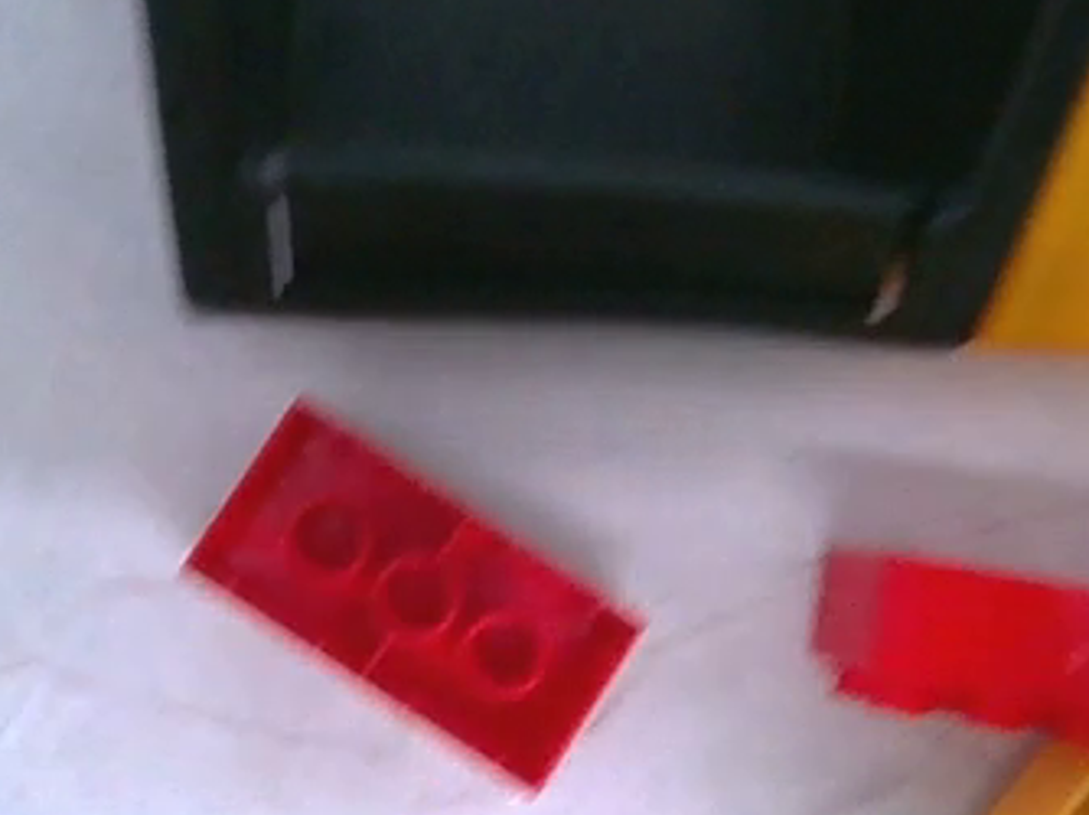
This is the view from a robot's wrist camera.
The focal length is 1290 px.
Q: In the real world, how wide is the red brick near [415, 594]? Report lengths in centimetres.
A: It's about 3.0 centimetres across.
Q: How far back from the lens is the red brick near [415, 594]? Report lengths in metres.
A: The camera is 0.196 metres from the red brick near [415, 594].
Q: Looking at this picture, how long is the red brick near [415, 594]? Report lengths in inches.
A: 2.5 inches.
